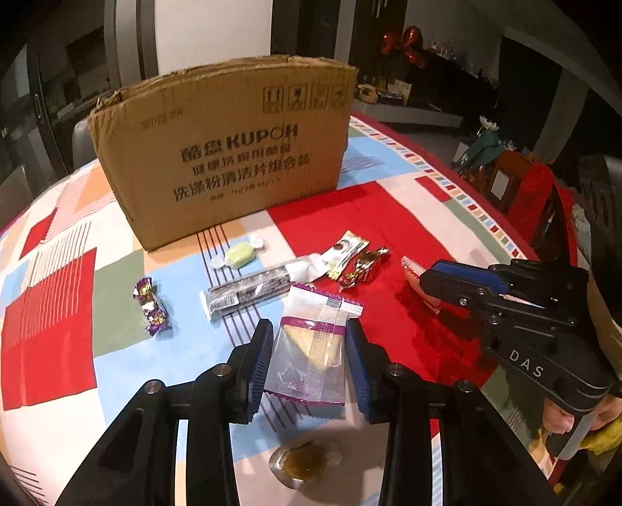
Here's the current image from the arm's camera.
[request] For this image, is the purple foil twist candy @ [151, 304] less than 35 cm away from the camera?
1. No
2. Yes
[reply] 2.
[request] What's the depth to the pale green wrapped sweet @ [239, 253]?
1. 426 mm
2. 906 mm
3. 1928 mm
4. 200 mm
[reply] 4.
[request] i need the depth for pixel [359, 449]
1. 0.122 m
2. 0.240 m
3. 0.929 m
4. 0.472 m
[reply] 1.
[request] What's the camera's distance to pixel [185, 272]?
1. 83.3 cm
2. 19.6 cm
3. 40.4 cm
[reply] 2.
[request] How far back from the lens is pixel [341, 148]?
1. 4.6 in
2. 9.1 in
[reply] 2.
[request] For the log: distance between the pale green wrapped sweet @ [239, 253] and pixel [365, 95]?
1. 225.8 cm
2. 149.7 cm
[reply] 1.
